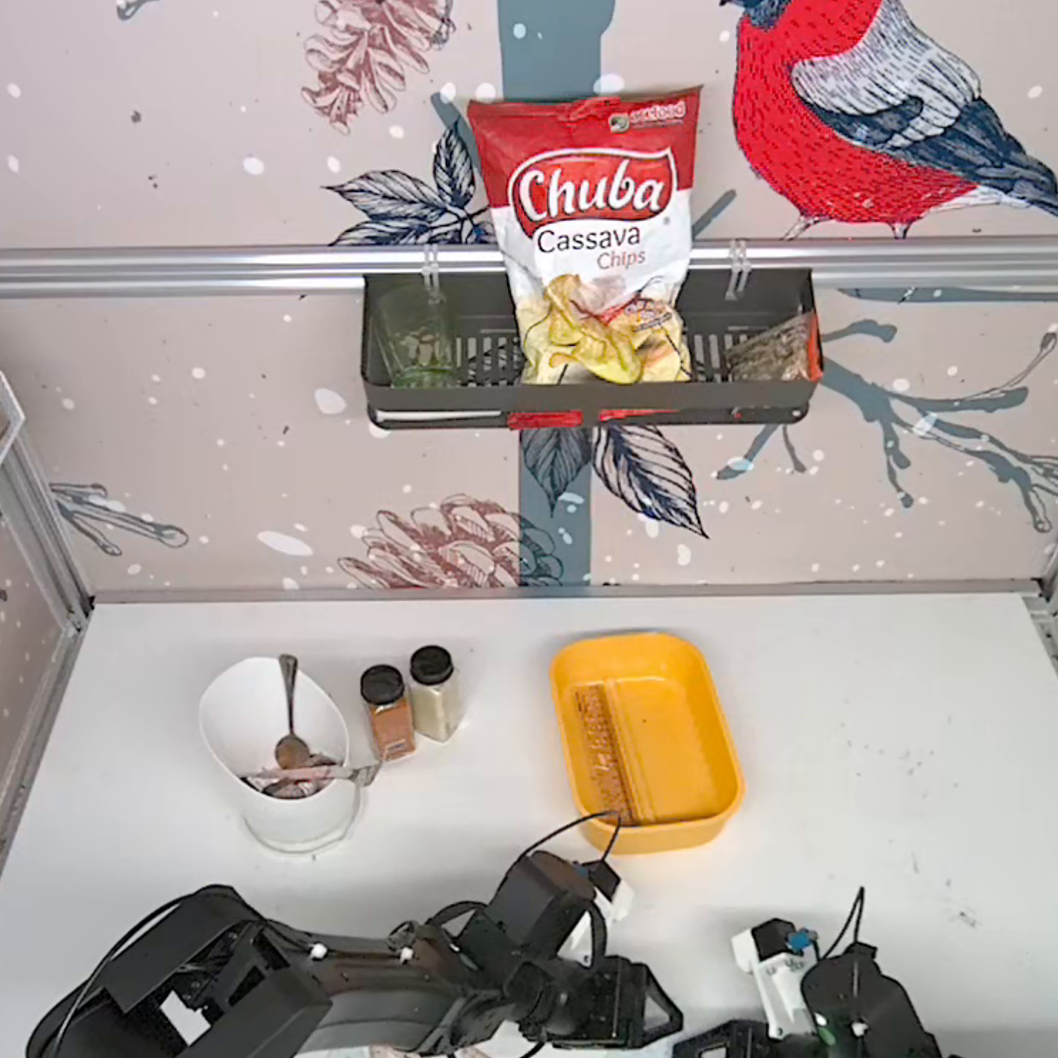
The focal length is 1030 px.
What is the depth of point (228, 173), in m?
0.911
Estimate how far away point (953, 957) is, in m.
0.935
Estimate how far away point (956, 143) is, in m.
0.902
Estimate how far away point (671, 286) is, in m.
0.881
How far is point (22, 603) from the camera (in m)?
1.188
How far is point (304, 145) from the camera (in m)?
0.890
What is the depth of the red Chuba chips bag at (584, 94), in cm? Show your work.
Physical span: about 18.5 cm
Edges: (467, 101), (702, 86)
Apparent span = sqrt((702 - 467)^2 + (101 - 86)^2) = 235 px
Depth = focal length * physical span / apparent span = 1030 * 18.5 / 235 = 81.1 cm
